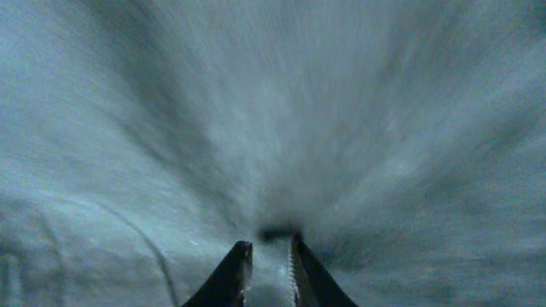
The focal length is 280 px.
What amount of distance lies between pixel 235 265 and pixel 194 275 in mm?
73

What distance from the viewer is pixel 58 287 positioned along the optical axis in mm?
173

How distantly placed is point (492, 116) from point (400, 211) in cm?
3.5

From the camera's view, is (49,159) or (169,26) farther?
(49,159)

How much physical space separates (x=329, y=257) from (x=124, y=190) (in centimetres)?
8.4

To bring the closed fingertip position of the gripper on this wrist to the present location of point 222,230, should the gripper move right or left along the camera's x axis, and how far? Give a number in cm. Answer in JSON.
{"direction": "left", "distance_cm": 1.9}

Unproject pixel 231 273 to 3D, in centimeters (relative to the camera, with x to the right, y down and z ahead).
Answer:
(-1.0, 3.0, 6.8)

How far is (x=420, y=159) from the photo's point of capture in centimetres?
7.3

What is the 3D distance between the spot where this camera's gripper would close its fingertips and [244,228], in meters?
0.015

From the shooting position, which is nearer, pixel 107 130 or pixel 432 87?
pixel 432 87

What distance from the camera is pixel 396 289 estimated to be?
10.3cm

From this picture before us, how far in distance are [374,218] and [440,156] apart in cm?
2.8

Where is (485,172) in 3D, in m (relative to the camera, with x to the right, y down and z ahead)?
(0.055, 0.005, 0.070)

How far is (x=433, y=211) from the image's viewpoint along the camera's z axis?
80 millimetres

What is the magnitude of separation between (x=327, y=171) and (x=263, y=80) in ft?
0.106

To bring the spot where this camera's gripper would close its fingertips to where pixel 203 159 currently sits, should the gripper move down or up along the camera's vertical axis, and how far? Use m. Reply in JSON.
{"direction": "up", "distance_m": 0.032}

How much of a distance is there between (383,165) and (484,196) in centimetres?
2.8

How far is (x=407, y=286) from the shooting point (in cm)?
10.1

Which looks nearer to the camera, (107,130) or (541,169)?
(541,169)

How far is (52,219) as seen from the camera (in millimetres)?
137

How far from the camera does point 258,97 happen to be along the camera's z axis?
0.074 m

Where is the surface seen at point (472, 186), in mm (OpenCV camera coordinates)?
(54, 9, 73)

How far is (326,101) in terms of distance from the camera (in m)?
0.070

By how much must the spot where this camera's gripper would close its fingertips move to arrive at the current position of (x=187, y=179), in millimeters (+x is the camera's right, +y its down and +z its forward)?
(-29, -25, 3)

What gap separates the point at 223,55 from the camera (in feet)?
0.230
